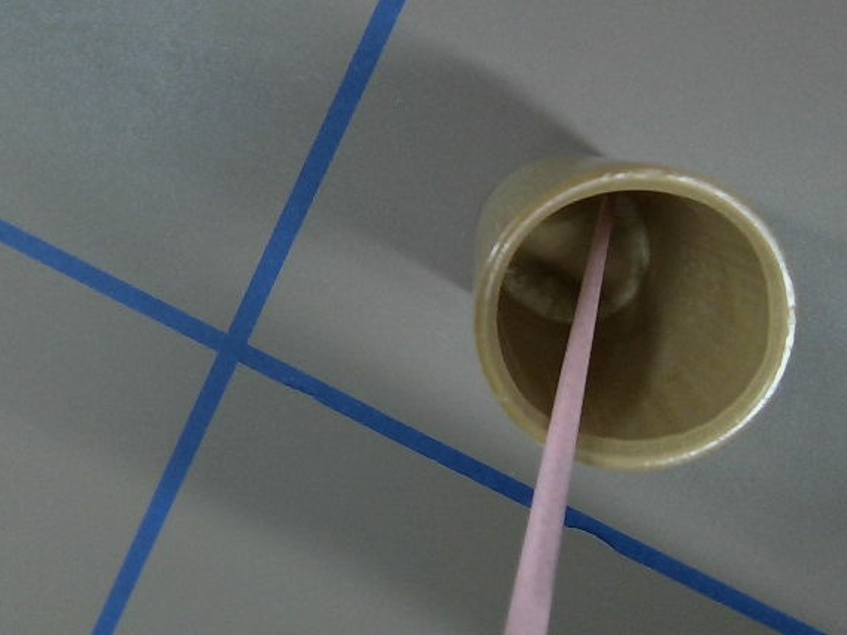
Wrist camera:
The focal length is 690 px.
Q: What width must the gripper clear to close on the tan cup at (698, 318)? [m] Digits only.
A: 0.081
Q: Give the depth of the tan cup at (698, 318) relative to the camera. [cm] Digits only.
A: 22.6
